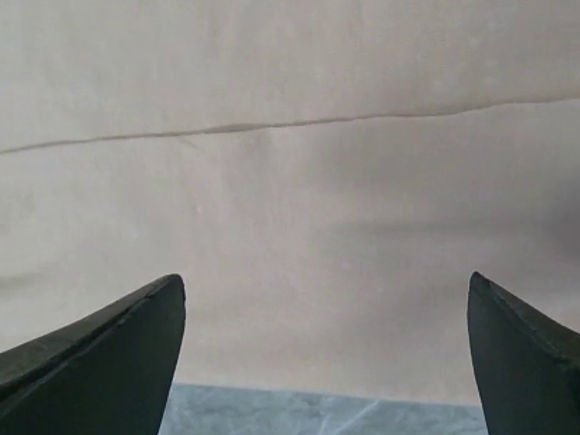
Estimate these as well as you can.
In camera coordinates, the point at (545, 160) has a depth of 16.2 cm.
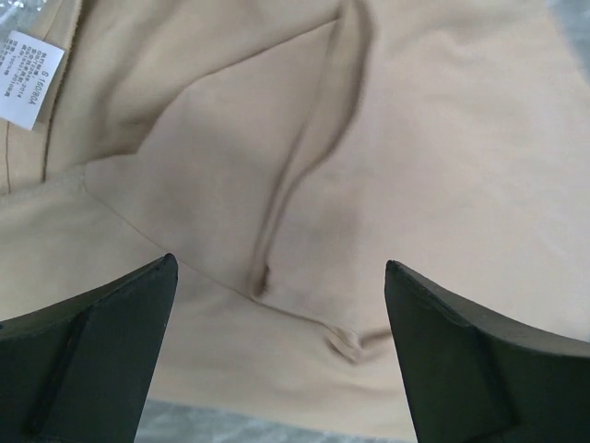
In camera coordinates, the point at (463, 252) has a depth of 29.2 cm.
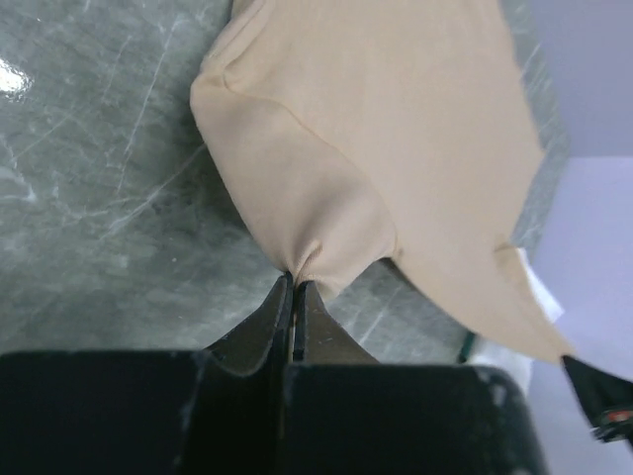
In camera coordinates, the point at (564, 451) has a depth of 70.7 cm.
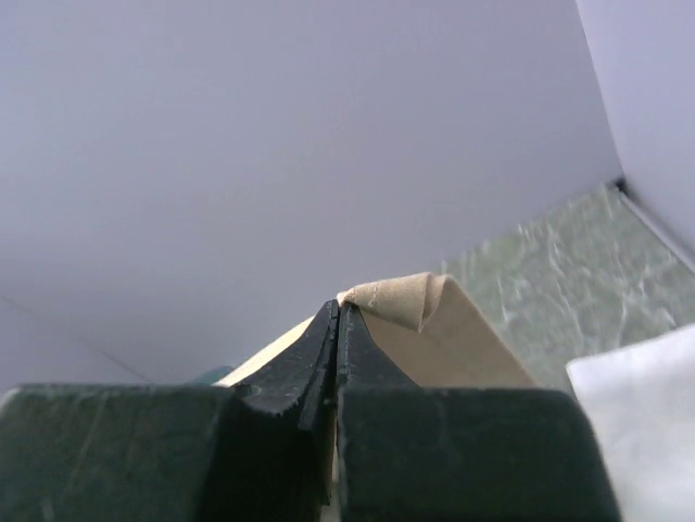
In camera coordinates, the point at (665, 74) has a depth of 47.8 cm.
